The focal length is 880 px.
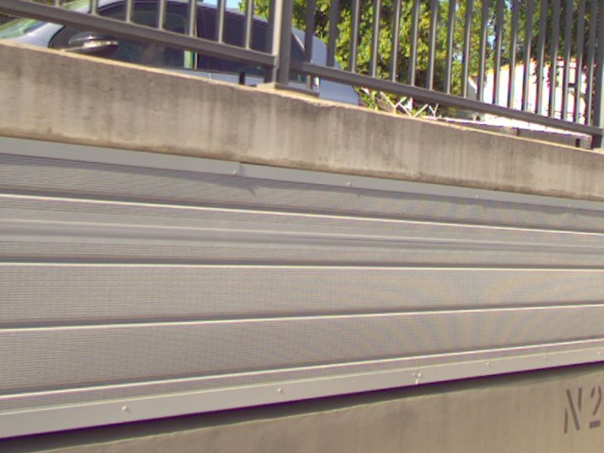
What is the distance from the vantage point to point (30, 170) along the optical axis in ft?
7.51

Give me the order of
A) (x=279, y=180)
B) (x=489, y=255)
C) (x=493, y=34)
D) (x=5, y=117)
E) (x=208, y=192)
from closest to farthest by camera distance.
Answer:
(x=5, y=117)
(x=208, y=192)
(x=279, y=180)
(x=489, y=255)
(x=493, y=34)

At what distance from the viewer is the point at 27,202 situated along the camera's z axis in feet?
7.47

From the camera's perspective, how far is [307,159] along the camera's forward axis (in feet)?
10.2

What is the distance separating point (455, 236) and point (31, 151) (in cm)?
190

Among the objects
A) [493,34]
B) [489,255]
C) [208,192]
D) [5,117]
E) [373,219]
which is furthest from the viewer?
[493,34]

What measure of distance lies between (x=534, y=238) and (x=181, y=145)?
6.41 ft

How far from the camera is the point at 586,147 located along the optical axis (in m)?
4.90

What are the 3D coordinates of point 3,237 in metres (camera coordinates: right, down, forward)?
(-0.78, 0.03, 2.24)

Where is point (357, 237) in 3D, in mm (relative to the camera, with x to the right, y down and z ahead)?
(198, 36, 3245)

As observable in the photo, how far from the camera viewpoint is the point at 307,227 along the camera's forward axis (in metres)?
3.02

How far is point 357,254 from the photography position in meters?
3.20

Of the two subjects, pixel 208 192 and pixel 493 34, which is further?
pixel 493 34

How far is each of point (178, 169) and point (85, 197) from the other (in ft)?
1.08

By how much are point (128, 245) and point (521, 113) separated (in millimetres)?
2478

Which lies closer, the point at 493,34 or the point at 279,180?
the point at 279,180

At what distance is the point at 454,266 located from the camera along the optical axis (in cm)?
364

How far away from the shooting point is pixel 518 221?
156 inches

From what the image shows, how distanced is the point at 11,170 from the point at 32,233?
17cm

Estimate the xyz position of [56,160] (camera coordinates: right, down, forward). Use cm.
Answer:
(-67, -17, 235)

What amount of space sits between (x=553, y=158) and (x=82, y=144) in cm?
258

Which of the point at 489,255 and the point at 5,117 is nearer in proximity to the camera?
the point at 5,117

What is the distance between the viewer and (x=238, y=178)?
281cm
